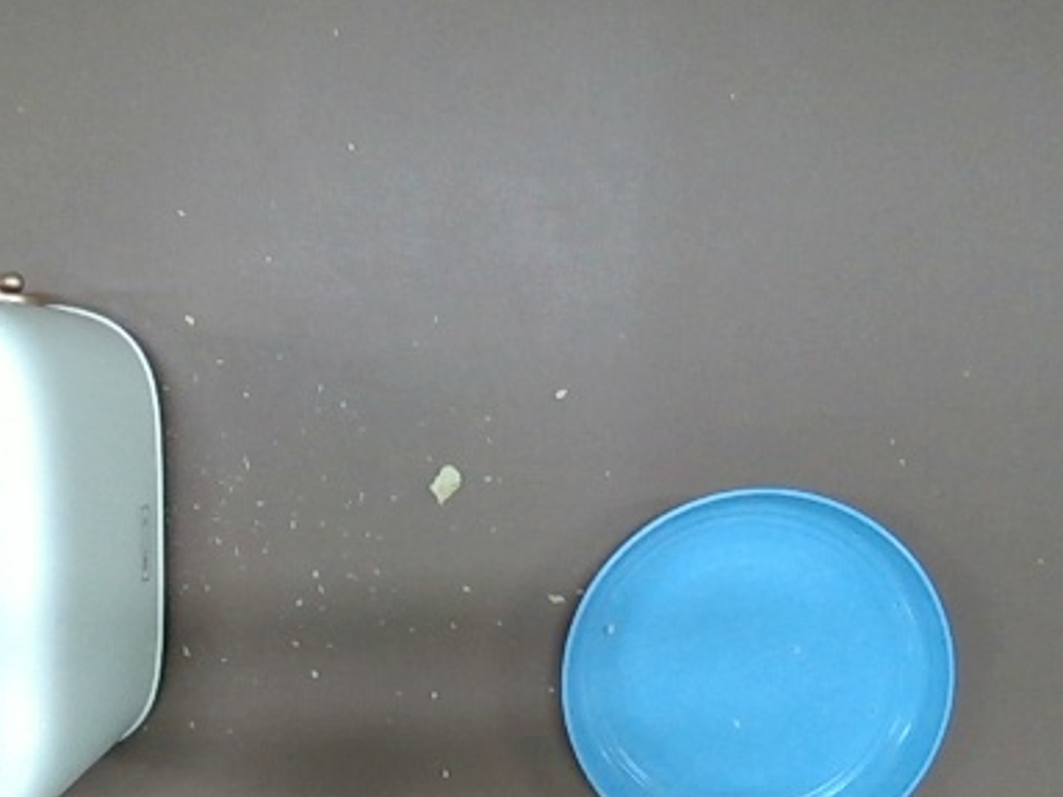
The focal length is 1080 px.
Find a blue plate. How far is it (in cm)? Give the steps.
Position in the image: (757, 657)
Edge pixels: (563, 678), (953, 678)
Size in the image = 953 - 563 = 390 px
True size ≈ 19.7 cm
Depth = focal length × true size / size in the image = 1080 × 19.7 / 390 = 54.6 cm
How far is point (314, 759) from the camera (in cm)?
57.9
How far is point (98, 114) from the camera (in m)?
0.545
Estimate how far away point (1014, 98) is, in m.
0.527
